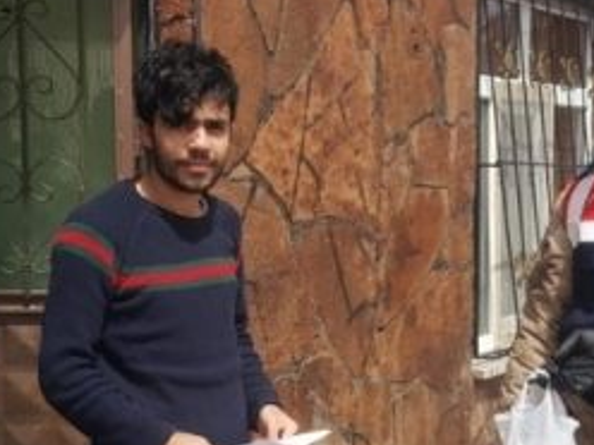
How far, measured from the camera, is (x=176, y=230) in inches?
112

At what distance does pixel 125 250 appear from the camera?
2.74m

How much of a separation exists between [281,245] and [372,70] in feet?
2.67

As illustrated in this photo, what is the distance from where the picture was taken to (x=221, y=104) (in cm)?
284

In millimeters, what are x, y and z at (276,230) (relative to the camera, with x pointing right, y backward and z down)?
(-56, -3951, 24)

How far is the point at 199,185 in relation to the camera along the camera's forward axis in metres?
2.84

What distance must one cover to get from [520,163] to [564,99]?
0.53 meters

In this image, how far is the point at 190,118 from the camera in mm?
2795

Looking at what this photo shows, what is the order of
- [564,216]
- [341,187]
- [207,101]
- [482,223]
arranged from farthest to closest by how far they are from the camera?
[482,223] → [341,187] → [564,216] → [207,101]

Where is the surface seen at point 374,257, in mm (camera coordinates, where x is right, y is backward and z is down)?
(252, -4549, 113)

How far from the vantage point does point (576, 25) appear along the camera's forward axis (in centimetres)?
635

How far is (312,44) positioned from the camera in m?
4.16

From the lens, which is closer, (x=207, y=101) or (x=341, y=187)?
(x=207, y=101)

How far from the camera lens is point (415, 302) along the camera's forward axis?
15.8 feet

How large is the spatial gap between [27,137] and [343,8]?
1.09m

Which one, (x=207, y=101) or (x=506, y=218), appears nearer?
(x=207, y=101)

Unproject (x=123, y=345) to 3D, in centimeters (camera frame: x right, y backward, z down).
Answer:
(-34, -276, 24)

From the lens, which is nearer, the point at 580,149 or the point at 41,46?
the point at 41,46

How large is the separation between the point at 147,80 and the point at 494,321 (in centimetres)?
317

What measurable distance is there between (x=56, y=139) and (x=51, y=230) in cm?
25

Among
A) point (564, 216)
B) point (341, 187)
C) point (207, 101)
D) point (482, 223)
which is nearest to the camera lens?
point (207, 101)

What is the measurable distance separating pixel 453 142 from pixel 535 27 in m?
1.10

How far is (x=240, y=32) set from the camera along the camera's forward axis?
3812 mm
